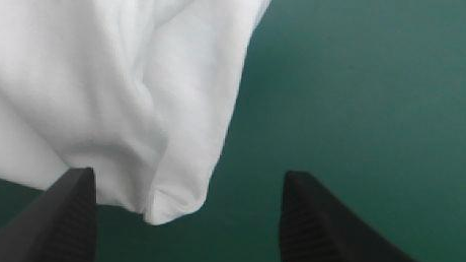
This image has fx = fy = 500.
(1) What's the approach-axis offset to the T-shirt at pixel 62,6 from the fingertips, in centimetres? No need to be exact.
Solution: 4 cm
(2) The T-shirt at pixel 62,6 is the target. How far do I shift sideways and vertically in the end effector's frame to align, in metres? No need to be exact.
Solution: left 0.04 m and up 0.04 m
